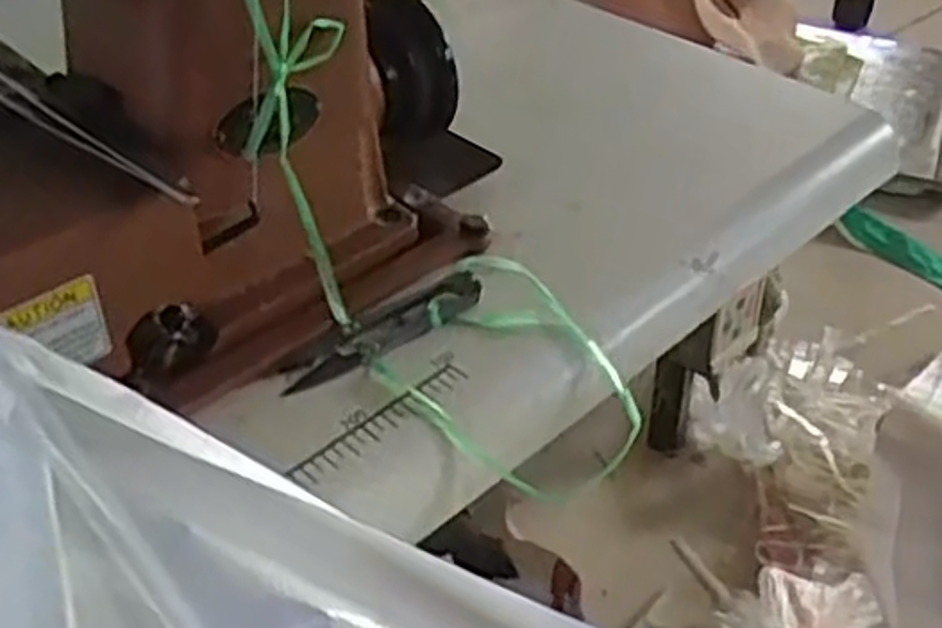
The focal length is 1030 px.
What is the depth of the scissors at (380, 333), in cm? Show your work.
Edge pixels: (282, 392), (481, 291)
Physical size across the view ~ 10.1 cm
Size in the image = sqrt((481 - 282)**2 + (392 - 291)**2) = 223 px
Depth = focal length * physical size / size in the image = 1030 * 10.1 / 223 = 46.7 cm
